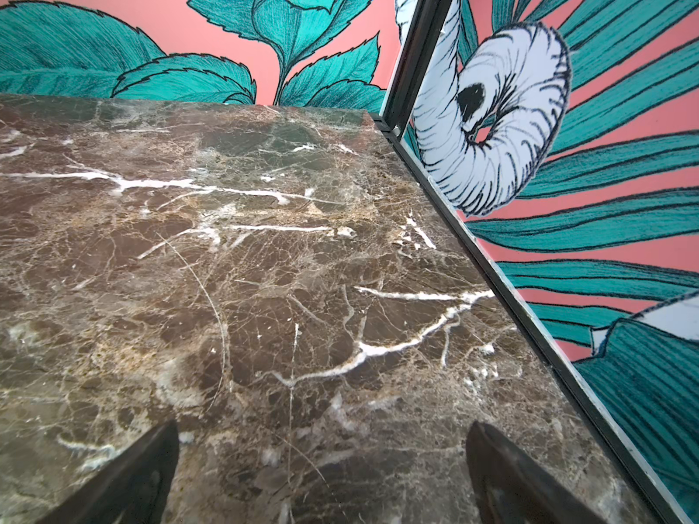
Of the pair point (x=365, y=29) and point (x=247, y=443), the one farther out is point (x=365, y=29).
Of the pair point (x=58, y=399) and point (x=618, y=75), the one farther out is point (x=618, y=75).
Of the pair point (x=192, y=451) and point (x=505, y=57), the one farther out is point (x=505, y=57).
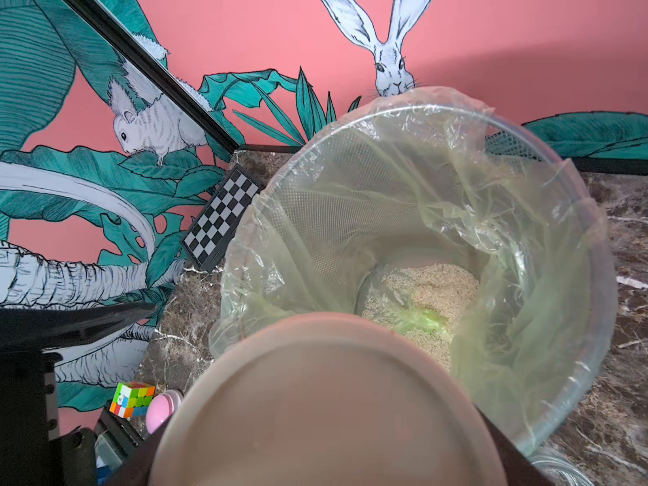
Of the pair point (x=547, y=225) and point (x=178, y=419), the one farther out is point (x=547, y=225).
Of the pair point (x=212, y=396) and point (x=271, y=105), the one farther out is point (x=271, y=105).
Of the pair point (x=212, y=96) and point (x=532, y=43), the one farther out is point (x=212, y=96).
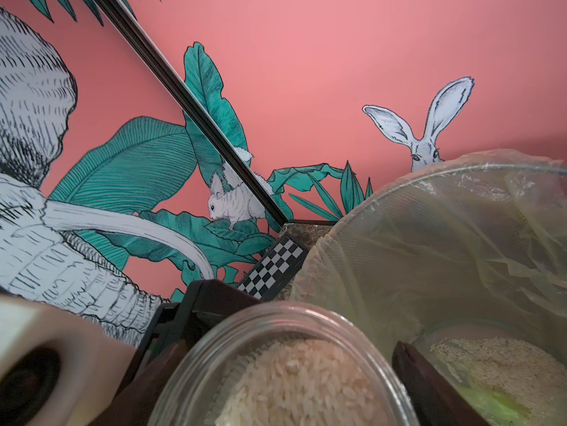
Of the pair point (x=486, y=118) and point (x=556, y=286), the one farther out is point (x=486, y=118).
Of the pair point (x=340, y=19) and point (x=211, y=299), the one farther out is point (x=340, y=19).
Of the pair point (x=99, y=104) and point (x=472, y=333), the one farther out is point (x=99, y=104).
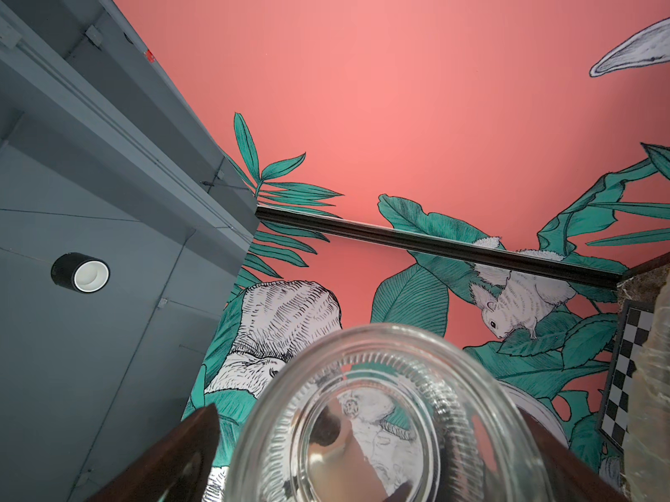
Of the pair point (x=650, y=144) and point (x=342, y=285), the one farther out is point (x=342, y=285).
Of the pair point (x=251, y=71) and point (x=454, y=264), the one farther out is point (x=454, y=264).
Of the pair point (x=622, y=407) and point (x=575, y=460), the one farther out is point (x=622, y=407).
